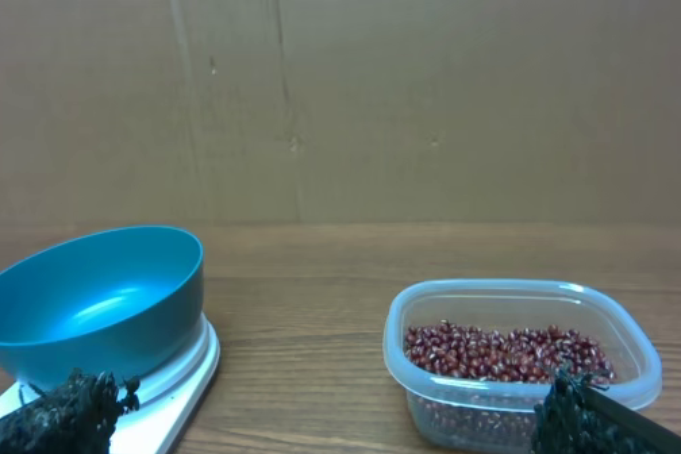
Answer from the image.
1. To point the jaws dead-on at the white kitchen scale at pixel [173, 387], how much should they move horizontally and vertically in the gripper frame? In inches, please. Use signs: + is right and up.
[-4.8, -6.5]
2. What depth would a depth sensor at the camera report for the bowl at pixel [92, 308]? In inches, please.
15.5
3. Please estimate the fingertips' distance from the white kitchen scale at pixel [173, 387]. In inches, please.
10.7
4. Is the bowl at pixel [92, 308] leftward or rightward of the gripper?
left
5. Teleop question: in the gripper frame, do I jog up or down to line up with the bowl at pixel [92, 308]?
down
